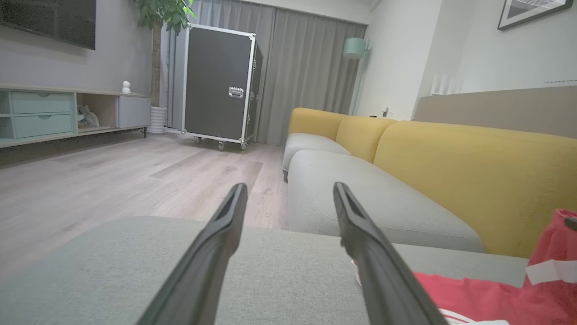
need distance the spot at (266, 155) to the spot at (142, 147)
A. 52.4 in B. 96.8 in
A

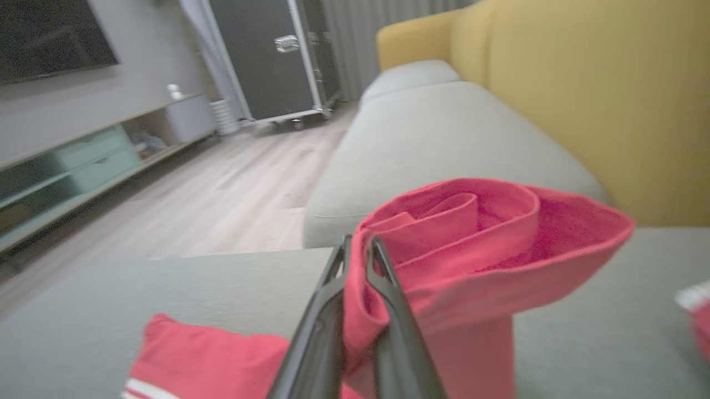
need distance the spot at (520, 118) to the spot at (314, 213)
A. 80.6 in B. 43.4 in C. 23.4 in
C

